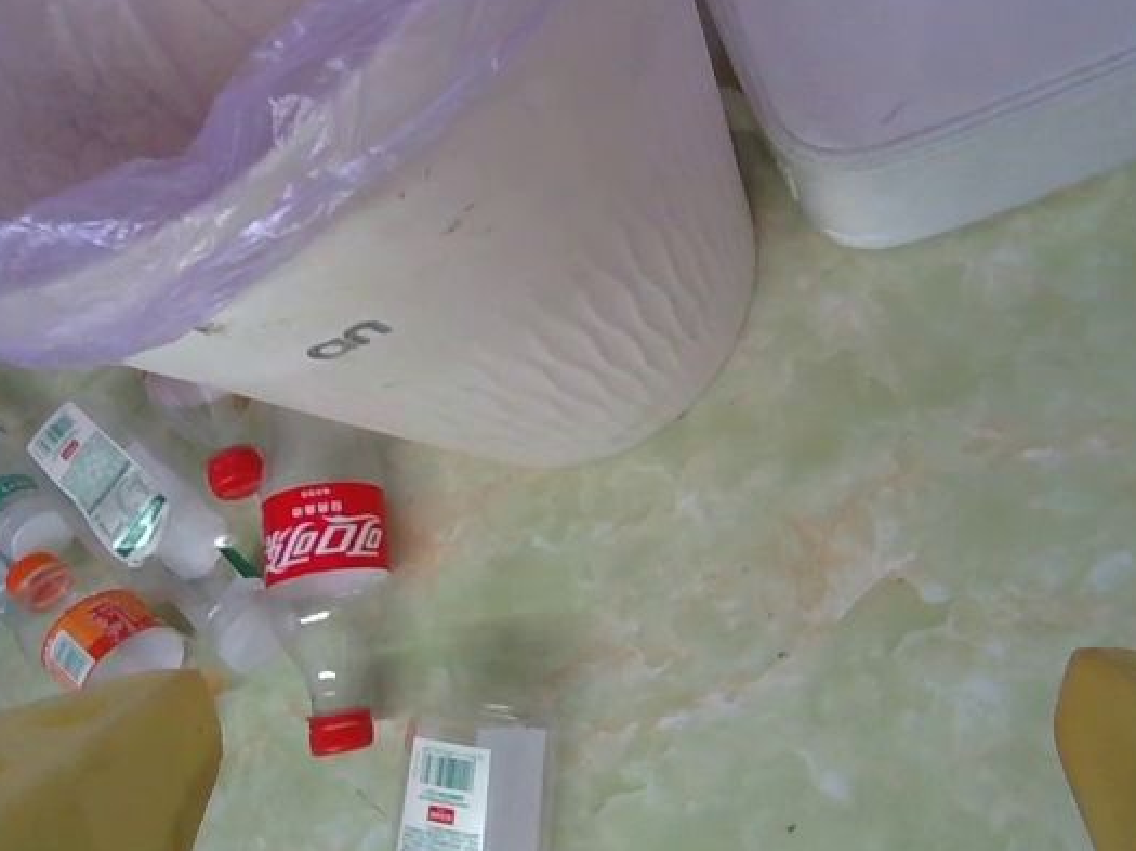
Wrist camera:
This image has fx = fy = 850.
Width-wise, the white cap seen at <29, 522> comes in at 4 cm.
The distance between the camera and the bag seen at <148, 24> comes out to 34 cm.
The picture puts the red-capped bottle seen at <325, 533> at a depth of 42 cm.
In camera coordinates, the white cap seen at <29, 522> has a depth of 50 cm.
